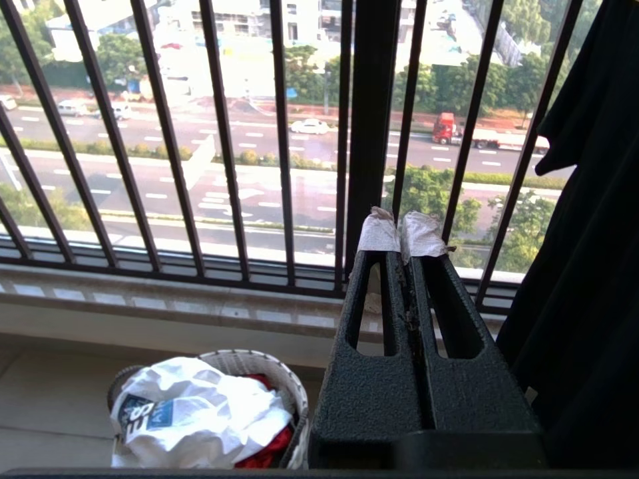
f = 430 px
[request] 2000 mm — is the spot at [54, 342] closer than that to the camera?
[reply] yes
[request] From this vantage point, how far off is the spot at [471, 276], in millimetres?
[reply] 1150 mm
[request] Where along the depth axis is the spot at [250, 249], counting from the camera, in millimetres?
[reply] 1215 mm
